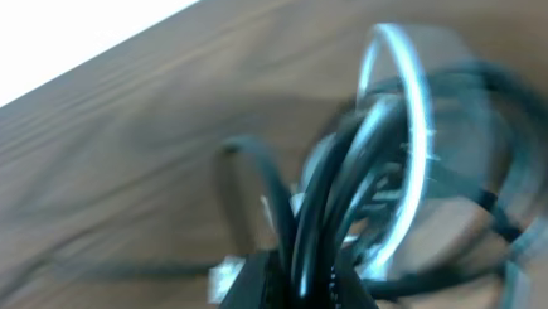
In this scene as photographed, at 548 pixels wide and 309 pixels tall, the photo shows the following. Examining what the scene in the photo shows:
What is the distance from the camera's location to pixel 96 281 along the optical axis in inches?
10.57

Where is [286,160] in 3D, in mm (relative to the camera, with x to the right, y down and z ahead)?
(10, 4, 299)

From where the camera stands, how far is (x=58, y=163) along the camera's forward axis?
0.314 meters

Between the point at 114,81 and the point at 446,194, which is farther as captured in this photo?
the point at 114,81

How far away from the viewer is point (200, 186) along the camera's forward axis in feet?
0.969

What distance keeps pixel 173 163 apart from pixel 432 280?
0.194 metres

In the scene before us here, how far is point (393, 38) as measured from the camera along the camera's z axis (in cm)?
34.8

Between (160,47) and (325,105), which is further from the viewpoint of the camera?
(160,47)

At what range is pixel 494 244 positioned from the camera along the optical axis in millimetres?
257

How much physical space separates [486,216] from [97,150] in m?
0.283

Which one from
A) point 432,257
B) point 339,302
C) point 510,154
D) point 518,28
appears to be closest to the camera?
point 339,302

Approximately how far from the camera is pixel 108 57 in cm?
36.3

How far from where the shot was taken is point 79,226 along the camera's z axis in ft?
0.945

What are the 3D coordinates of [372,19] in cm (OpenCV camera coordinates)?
(8.9, -12.2, 36.1)

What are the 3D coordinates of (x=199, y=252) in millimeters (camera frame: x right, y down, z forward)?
(-48, 64, 272)

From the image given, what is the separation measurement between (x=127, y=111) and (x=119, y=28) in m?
0.083

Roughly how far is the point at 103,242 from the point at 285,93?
169 millimetres

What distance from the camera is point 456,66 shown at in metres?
0.328

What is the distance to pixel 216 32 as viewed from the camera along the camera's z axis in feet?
1.207

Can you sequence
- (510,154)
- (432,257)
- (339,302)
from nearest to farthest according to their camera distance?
(339,302) → (432,257) → (510,154)

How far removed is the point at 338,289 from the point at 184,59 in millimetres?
311

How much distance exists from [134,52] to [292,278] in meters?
0.329

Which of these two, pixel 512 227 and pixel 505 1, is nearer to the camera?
pixel 512 227
